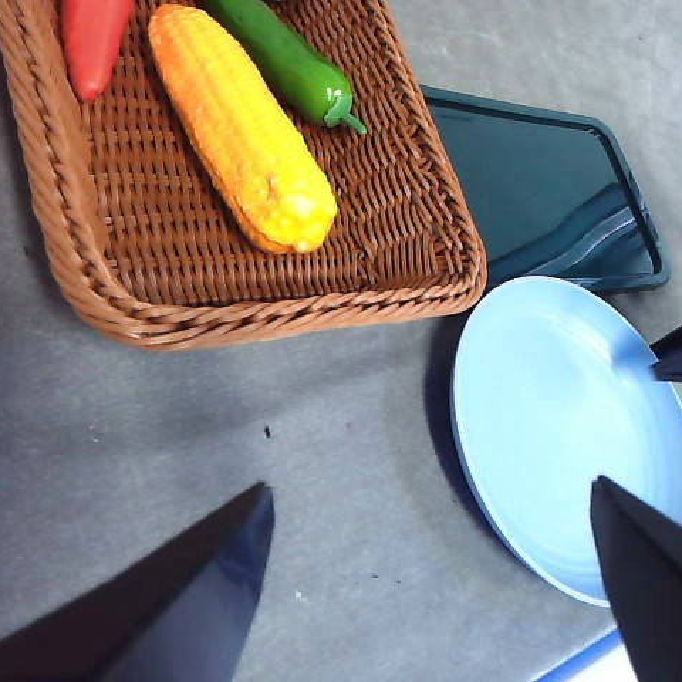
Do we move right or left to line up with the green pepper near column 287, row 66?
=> left
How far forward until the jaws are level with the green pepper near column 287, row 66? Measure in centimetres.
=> around 27.2 cm
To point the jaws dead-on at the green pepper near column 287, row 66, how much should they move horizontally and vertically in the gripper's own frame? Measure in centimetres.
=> 7.9 cm left, 8.8 cm up
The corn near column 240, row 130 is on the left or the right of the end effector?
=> left
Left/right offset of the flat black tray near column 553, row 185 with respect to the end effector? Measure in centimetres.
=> 9.3 cm right
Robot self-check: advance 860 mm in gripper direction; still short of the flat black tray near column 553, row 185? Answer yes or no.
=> no
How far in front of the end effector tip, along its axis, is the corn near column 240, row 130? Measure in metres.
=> around 0.202 m
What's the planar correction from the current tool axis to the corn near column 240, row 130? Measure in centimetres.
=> 8.8 cm left, 5.8 cm up
